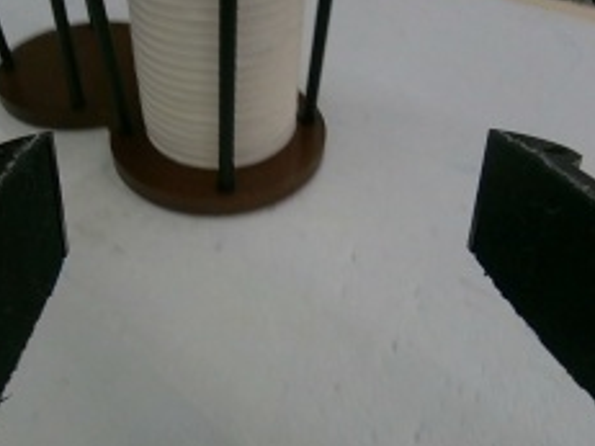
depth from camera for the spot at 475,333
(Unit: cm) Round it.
21
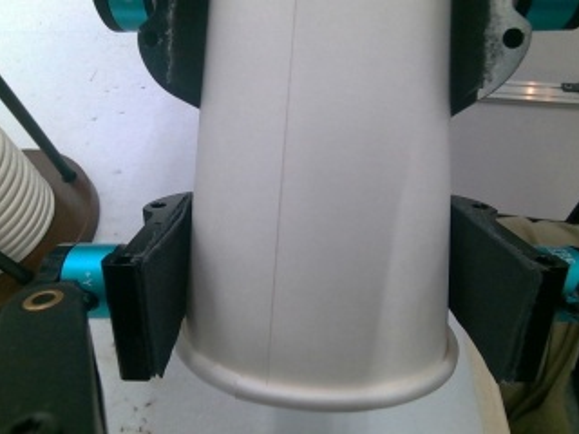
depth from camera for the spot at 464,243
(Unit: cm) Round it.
9
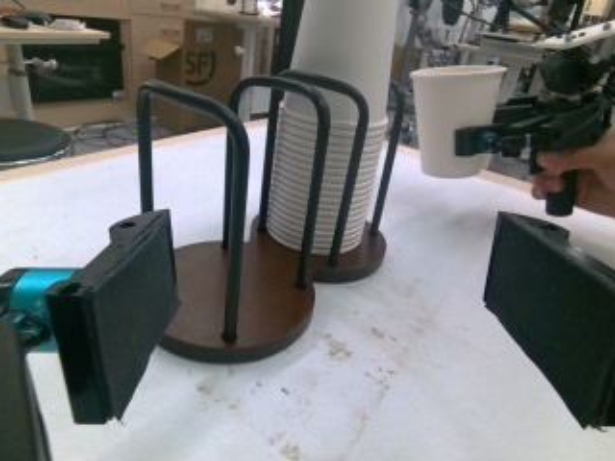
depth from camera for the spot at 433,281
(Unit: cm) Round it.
32
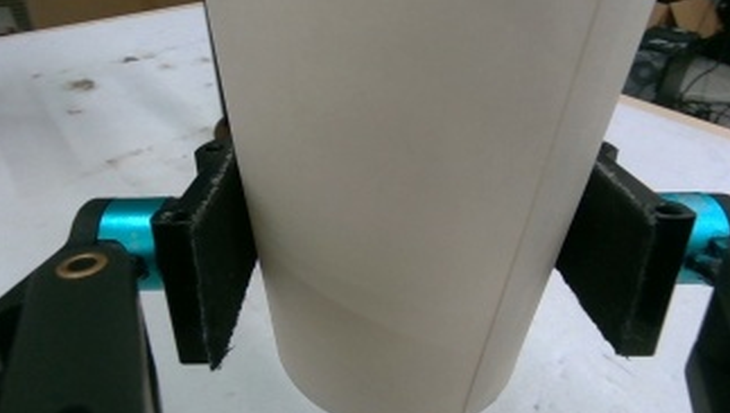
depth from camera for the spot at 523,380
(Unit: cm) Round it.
20
